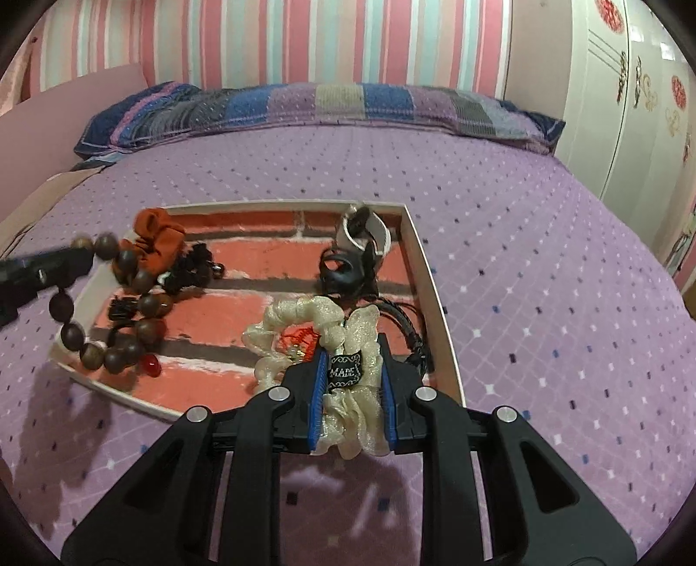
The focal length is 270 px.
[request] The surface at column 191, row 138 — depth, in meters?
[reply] 0.777 meters.
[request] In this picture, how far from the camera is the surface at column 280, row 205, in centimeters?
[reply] 29.5 centimeters.
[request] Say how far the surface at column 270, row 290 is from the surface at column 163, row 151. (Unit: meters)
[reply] 0.847 meters.
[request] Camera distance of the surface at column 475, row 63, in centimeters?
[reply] 101.5 centimeters.
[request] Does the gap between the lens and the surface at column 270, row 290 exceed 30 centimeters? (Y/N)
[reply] N.
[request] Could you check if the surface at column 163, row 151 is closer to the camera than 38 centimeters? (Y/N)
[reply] N.
